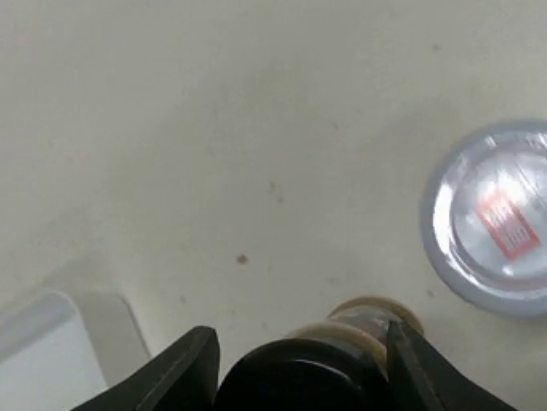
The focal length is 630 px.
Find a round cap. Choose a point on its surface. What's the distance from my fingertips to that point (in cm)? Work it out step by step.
Where the fingertips would meet: at (302, 339), depth ≈ 14.9 cm
Round cap: at (522, 207), depth ≈ 19.4 cm
Forward = object depth − fingertip depth = 19.4 − 14.9 = 4.5 cm
Right of the fingertips ≈ 6.6 cm
Down from the fingertips ≈ -3.4 cm
Straight-line distance = √(forward² + right² + down²) = √(4.5² + 6.6² + (-3.4)²) = 8.7 cm
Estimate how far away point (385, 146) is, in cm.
30.8
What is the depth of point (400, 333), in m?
0.134
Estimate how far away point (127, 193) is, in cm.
35.5
